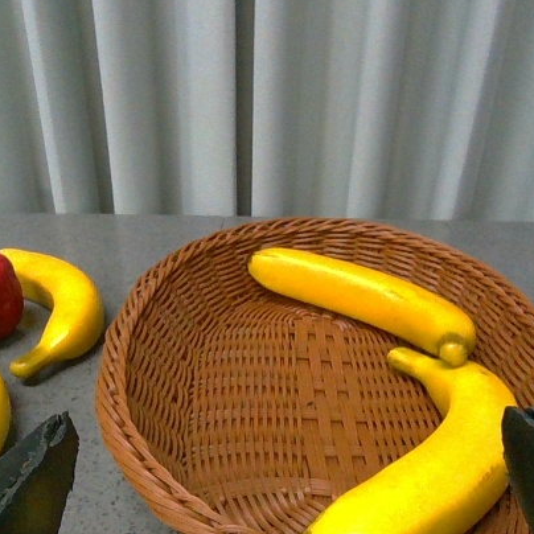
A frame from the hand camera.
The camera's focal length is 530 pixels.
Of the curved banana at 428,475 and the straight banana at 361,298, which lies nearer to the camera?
the curved banana
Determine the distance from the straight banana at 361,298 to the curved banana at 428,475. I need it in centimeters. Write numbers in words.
seventeen centimetres
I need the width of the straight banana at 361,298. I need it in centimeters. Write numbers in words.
four centimetres
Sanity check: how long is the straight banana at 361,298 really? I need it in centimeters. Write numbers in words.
seventeen centimetres
